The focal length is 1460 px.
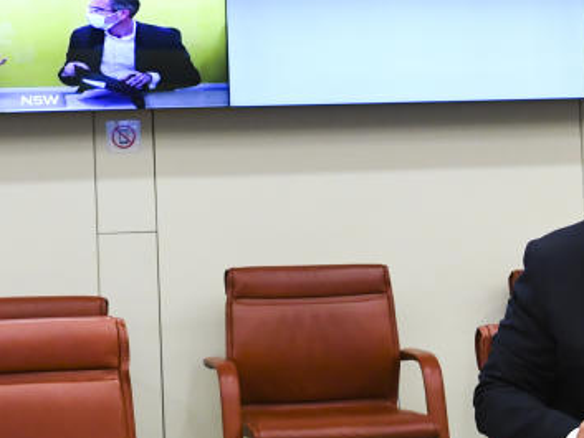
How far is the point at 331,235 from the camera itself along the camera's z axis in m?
5.55

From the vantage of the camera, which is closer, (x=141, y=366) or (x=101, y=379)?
(x=101, y=379)

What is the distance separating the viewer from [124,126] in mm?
5377

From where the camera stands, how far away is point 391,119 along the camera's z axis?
18.3 ft

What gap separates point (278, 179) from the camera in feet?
18.1

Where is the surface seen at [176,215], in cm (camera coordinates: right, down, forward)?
(-43, -1, 542)

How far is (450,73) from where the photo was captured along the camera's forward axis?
213 inches

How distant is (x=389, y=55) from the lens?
17.6ft

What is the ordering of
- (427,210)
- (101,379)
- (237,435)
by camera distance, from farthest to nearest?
(427,210) > (237,435) > (101,379)

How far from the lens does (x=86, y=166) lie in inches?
211

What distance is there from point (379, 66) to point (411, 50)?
5.3 inches

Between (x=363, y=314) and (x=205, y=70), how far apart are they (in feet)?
3.42

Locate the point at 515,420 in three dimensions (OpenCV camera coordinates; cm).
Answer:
(41, 37, 277)

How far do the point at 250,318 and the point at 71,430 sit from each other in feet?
7.83

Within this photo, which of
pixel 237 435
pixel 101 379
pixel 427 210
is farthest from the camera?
pixel 427 210

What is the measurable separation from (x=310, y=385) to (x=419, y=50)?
1292 mm

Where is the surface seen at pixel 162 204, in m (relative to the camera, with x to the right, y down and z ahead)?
(-0.48, -0.06, 5.41)

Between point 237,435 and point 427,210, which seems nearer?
point 237,435

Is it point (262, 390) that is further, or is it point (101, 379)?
point (262, 390)

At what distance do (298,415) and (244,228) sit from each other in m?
0.82

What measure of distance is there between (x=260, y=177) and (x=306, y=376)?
79cm

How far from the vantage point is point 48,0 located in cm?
511

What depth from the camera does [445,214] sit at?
563cm
